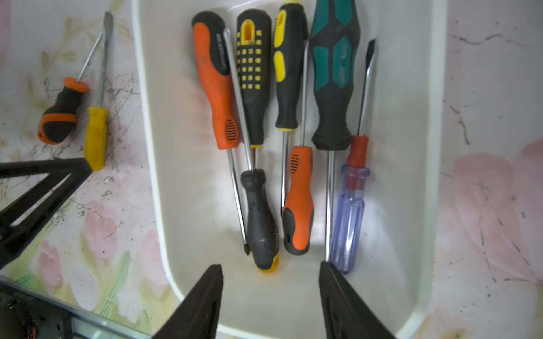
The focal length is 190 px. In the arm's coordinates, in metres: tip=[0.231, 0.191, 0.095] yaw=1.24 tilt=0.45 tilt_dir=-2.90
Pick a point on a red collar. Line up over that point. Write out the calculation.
Red collar: at (358, 151)
Where the gripper would land: (288, 227)
Error right in the picture ≈ 0.049 m
Error up in the picture ≈ 0.057 m
Picture right, in the arm's axes = (cos(yaw), sin(yaw)) = (cos(1.24), sin(1.24)) = (0.325, 0.946)
Picture up, in the arm's axes = (-sin(yaw), cos(yaw)) = (-0.946, 0.325)
Move = error right × picture right + error up × picture up = 0.049 × (0.325, 0.946) + 0.057 × (-0.946, 0.325) = (-0.038, 0.065) m
New position = tip + move = (0.231, 0.191) + (-0.038, 0.065) = (0.193, 0.256) m
Length of the move = √((-0.038)² + 0.065²) = 0.075 m
Lined up to begin with (within 0.02 m)? 0.075 ≥ 0.02, so no
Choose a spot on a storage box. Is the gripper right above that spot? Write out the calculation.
Storage box: at (147, 117)
Where the gripper would land: (288, 227)
Error right in the picture ≈ -0.088 m
Error up in the picture ≈ 0.077 m
Picture right, in the arm's axes = (cos(yaw), sin(yaw)) = (cos(1.24), sin(1.24)) = (0.325, 0.946)
Picture up, in the arm's axes = (-sin(yaw), cos(yaw)) = (-0.946, 0.325)
Move = error right × picture right + error up × picture up = -0.088 × (0.325, 0.946) + 0.077 × (-0.946, 0.325) = (-0.101, -0.058) m
New position = tip + move = (0.231, 0.191) + (-0.101, -0.058) = (0.130, 0.133) m
Length of the move = √((-0.101)² + (-0.058)²) = 0.116 m
Lined up (within 0.02 m)? 0.116 ≥ 0.02, so no
